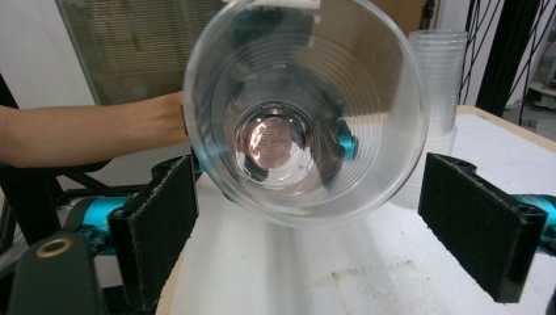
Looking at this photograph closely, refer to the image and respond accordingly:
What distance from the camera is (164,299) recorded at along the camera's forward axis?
9.46 inches

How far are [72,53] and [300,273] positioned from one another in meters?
2.911

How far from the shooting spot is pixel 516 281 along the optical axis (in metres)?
0.065

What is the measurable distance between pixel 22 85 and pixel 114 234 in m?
3.143

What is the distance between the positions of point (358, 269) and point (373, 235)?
0.048 m

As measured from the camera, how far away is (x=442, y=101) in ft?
0.880

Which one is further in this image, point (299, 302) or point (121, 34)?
point (121, 34)

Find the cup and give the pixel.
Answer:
[304,112]

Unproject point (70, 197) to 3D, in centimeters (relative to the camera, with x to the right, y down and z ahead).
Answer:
(-106.6, 20.8, 145.3)

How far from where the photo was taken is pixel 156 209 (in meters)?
0.071

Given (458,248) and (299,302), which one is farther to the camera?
(299,302)

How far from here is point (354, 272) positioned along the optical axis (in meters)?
0.252

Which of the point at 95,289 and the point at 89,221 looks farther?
the point at 89,221

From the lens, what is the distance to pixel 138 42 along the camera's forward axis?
243.5 centimetres

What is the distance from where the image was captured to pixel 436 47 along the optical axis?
251 mm

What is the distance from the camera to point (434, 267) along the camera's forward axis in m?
0.250

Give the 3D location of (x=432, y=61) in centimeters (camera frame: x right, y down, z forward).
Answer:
(13.9, -8.6, 25.5)

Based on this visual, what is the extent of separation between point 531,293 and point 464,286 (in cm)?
4.7
